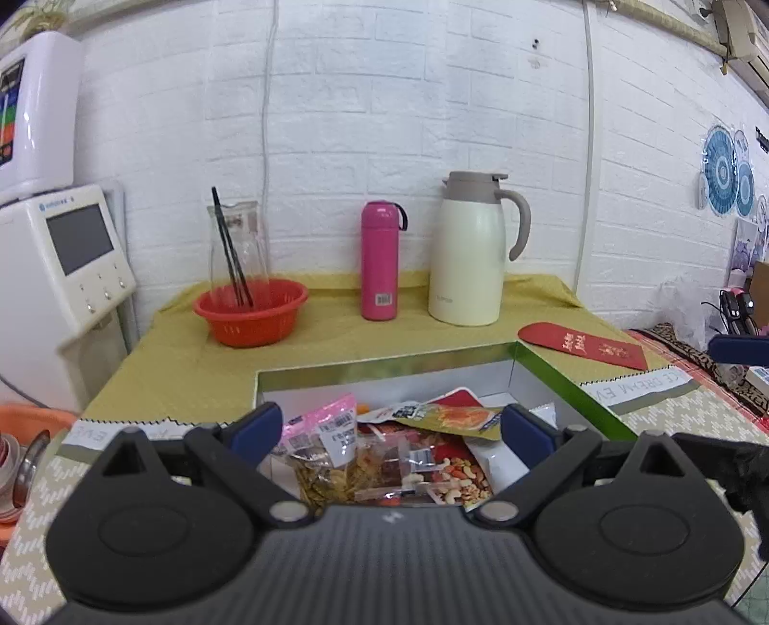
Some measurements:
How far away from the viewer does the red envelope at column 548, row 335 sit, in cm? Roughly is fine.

That's 56 centimetres.

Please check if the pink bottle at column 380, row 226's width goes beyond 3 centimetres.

Yep.

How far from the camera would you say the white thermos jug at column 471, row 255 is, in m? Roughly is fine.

I'd estimate 0.57 metres.

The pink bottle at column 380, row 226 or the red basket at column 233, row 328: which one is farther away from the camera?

The pink bottle, by depth.

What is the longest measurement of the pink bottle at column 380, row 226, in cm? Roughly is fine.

20 centimetres end to end.

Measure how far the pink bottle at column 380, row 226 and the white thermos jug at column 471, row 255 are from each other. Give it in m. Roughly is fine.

0.15 metres

